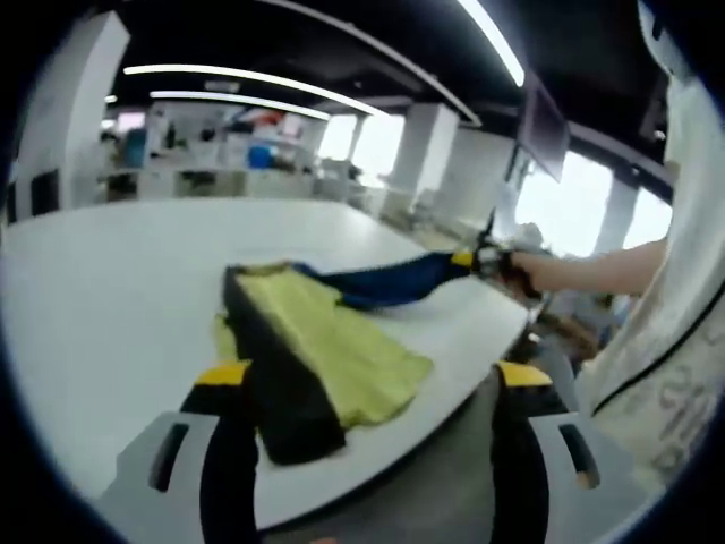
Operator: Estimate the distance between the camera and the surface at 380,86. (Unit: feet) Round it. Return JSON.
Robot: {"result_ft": 13}
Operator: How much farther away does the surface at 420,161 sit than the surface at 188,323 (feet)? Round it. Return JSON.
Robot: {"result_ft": 13}
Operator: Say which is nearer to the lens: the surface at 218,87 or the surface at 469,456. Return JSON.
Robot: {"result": "surface at 469,456"}
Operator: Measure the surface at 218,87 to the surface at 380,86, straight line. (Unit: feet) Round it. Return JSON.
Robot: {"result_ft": 13}
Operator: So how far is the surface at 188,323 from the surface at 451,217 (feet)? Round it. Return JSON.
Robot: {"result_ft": 17}
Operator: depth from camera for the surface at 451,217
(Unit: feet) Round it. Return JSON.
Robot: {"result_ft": 17}
